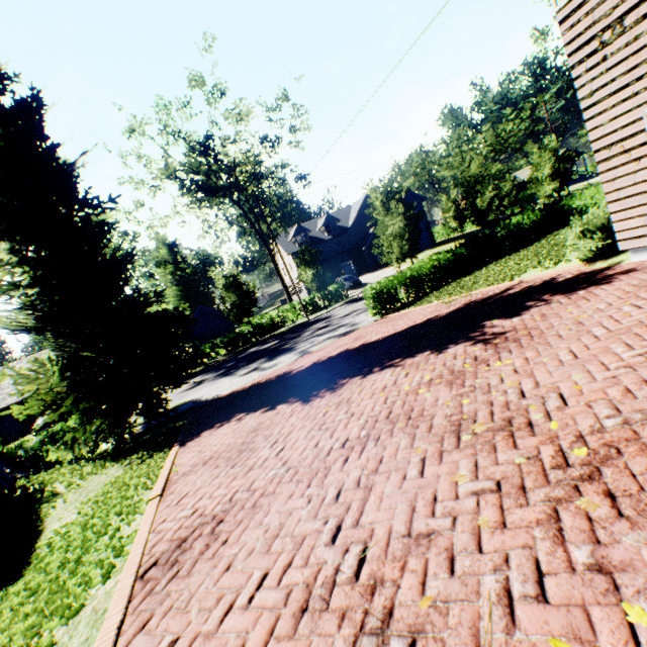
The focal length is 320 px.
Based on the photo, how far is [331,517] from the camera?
9.89 feet

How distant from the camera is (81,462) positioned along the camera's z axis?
9742 millimetres

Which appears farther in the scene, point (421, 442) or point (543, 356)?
point (543, 356)

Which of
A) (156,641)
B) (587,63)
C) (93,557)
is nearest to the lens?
(156,641)

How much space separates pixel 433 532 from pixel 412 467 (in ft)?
2.70

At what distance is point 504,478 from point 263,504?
2.54 meters

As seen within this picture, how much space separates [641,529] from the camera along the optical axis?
184 cm

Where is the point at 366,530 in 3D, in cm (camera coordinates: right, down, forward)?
(36, 171, 268)

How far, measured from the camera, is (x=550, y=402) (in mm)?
3273

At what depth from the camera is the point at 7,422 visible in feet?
108

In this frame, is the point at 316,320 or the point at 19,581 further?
the point at 316,320

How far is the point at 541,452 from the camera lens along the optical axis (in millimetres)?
2697

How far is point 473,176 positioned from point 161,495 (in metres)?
24.9

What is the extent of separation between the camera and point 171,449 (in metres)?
8.23

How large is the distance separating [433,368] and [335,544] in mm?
3470

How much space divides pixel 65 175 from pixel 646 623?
48.9 ft

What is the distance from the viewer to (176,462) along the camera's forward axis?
675 cm

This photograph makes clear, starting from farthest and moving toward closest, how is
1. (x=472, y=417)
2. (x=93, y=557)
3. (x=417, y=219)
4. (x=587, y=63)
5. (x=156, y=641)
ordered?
(x=417, y=219) > (x=587, y=63) > (x=93, y=557) > (x=472, y=417) > (x=156, y=641)

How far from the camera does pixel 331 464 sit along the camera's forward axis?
390cm

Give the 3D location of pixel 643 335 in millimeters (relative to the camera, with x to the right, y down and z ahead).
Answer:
(3709, 135, 3750)

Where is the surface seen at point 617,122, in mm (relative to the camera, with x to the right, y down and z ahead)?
(5106, -3489, 5625)

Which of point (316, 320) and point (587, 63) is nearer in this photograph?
point (587, 63)

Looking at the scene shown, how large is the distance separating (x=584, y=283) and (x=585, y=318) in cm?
215
